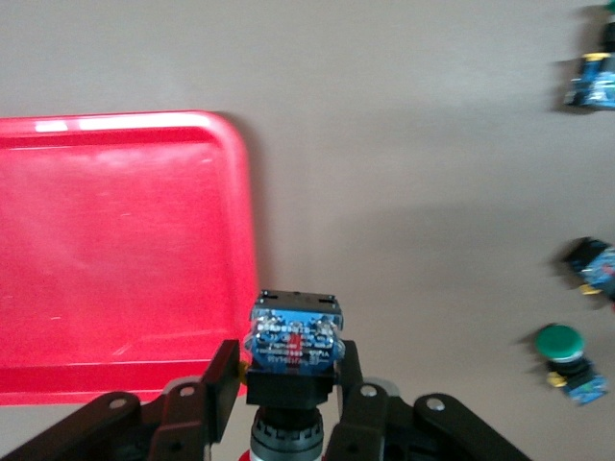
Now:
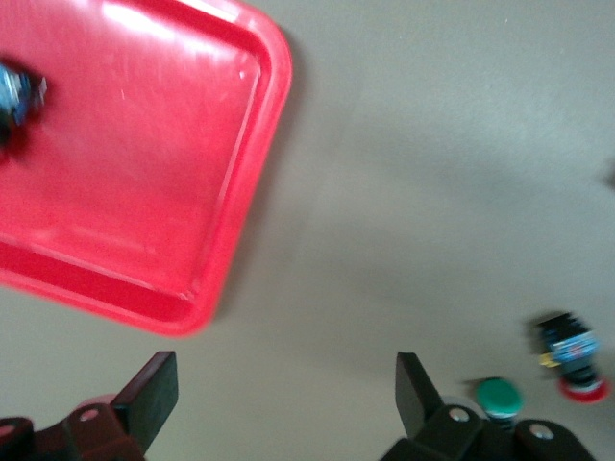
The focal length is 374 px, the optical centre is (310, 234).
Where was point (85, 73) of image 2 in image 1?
[93, 211]
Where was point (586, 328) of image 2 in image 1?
[607, 244]
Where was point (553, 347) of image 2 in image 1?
[584, 274]
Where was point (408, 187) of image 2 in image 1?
[381, 189]
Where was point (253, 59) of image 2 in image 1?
[209, 145]
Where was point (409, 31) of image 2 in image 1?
[321, 68]
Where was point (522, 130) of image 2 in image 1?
[454, 100]
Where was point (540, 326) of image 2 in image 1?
[566, 260]
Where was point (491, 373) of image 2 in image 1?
[543, 321]
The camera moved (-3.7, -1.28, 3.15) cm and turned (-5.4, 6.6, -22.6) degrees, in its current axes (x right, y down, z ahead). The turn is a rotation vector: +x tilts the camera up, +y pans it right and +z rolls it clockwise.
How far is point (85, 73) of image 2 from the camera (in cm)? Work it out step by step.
Match in image 1: (93, 211)
Lens distortion: small
Without the rotation = (93, 211) rotated by (5.4, -6.6, 22.6) degrees = (63, 74)
Parallax in x = 63 − 85 = -22 px
Pixels from centre = 63 − 310 = -247 px
Depth = (focal length × move right − pixels from centre × move ahead) ÷ parallax = (374 × (-3.7) − (-247) × 3.15) ÷ (-22) = (-1383.8 − (-778.05)) ÷ (-22) = -605.75 ÷ (-22) = 27.5 cm
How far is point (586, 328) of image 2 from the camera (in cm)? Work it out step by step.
Match in image 1: (607, 244)
Lens distortion: small
Without the rotation = (607, 244) rotated by (5.4, -6.6, 22.6) degrees = (523, 306)
Parallax in x = 523 − 586 = -63 px
Pixels from centre = 523 − 310 = 213 px
Depth = (focal length × move right − pixels from centre × move ahead) ÷ parallax = (374 × (-3.7) − 213 × 3.15) ÷ (-63) = (-1383.8 − 670.95) ÷ (-63) = -2054.75 ÷ (-63) = 32.6 cm
